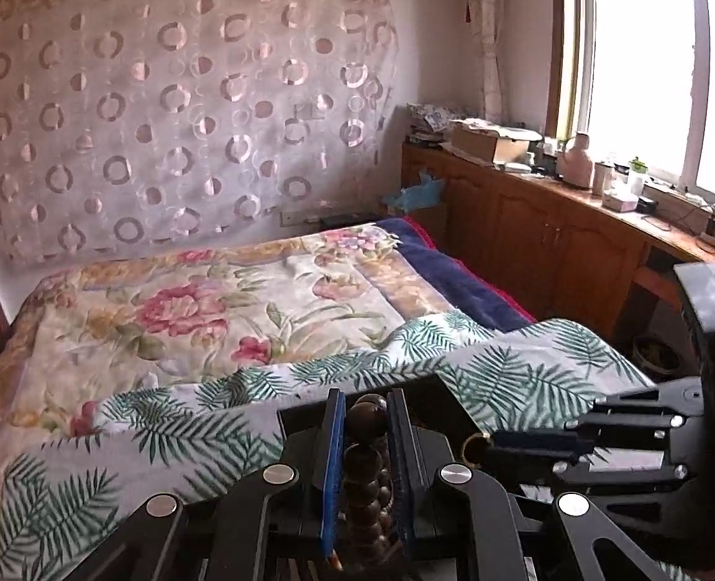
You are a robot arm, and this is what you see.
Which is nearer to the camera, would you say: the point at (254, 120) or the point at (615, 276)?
the point at (615, 276)

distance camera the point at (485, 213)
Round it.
around 170 cm

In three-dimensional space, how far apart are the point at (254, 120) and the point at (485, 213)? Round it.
around 122 cm

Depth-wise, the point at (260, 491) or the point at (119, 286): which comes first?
the point at (260, 491)

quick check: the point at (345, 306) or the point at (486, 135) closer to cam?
the point at (345, 306)

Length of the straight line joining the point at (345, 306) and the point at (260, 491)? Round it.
around 94 cm

